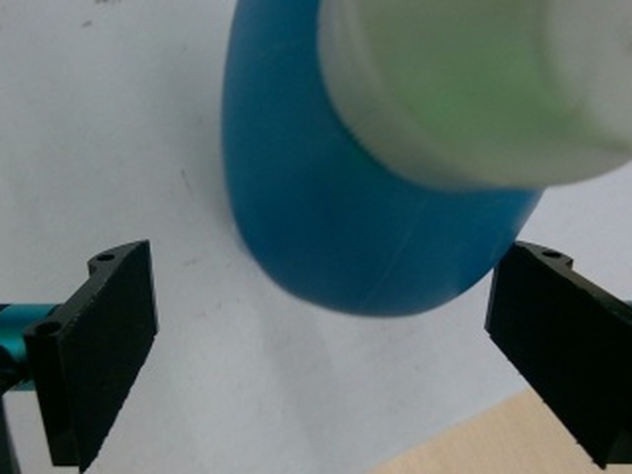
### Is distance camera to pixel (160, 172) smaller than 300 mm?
Yes.

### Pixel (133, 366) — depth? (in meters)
0.087 m.

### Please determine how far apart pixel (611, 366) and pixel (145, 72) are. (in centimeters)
21.2 cm.

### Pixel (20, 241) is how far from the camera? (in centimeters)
19.3 cm.

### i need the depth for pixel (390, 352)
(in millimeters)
236 mm.

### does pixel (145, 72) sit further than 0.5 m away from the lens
No.

